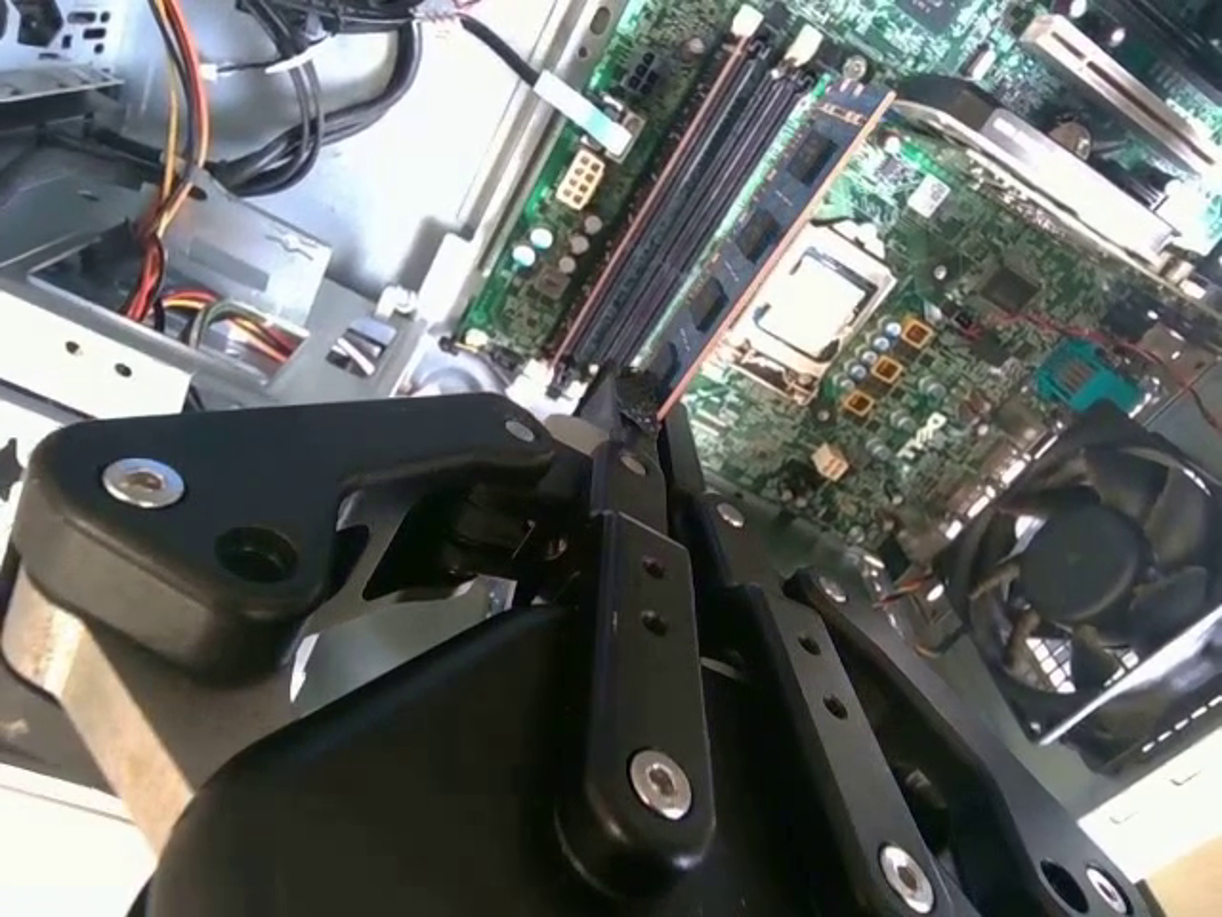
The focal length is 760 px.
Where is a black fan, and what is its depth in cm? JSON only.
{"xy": [1096, 575], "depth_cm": 24.7}
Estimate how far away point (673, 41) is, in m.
0.257
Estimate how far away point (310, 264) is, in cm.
25.4
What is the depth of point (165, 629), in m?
0.064
